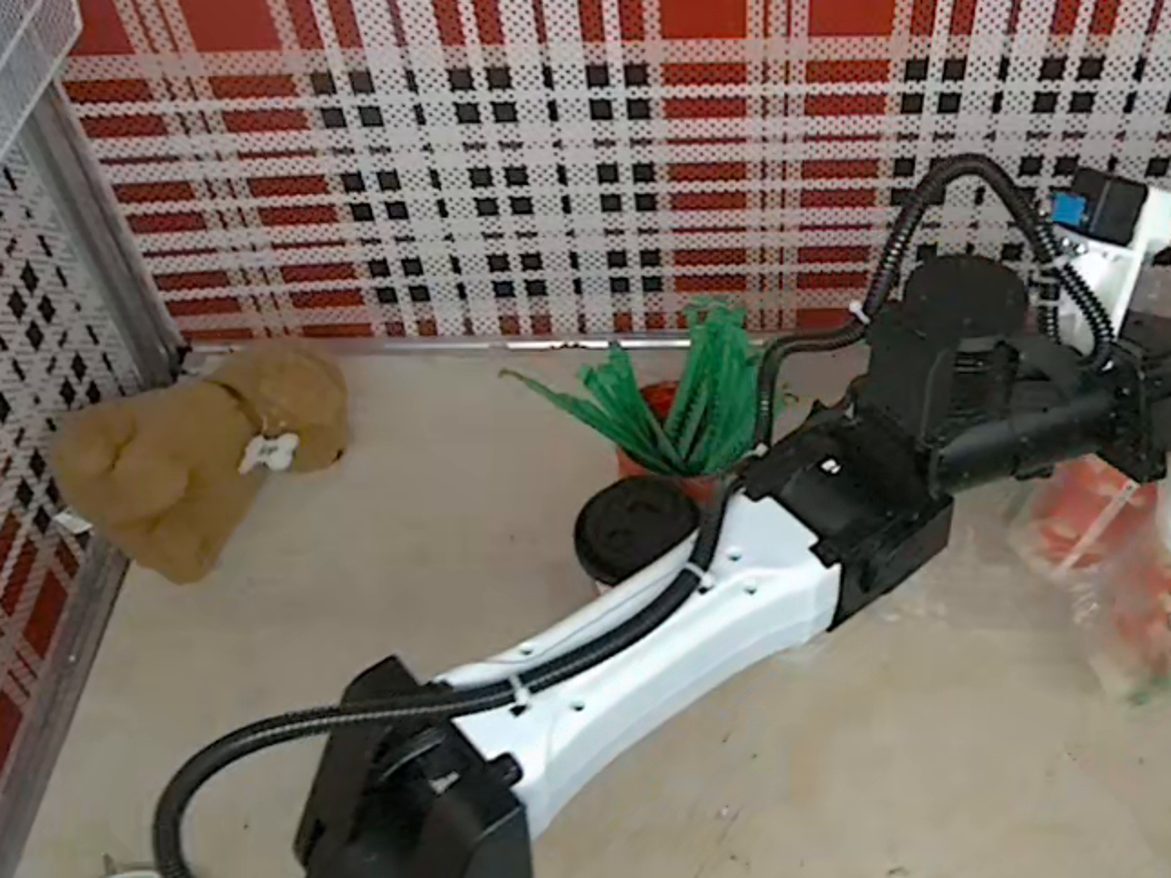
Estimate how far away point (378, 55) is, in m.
1.04
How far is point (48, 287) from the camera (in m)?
1.10
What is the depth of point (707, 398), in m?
0.99
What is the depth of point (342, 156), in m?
1.12
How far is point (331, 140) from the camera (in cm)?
110.4
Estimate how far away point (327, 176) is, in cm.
113.5
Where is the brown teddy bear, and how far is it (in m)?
(166, 470), 0.985 m
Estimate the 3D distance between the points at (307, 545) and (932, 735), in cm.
52.0
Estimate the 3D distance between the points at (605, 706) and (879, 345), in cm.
19.9
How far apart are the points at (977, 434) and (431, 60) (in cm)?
63.1
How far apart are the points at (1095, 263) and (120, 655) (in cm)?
80.2
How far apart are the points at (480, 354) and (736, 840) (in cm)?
56.0
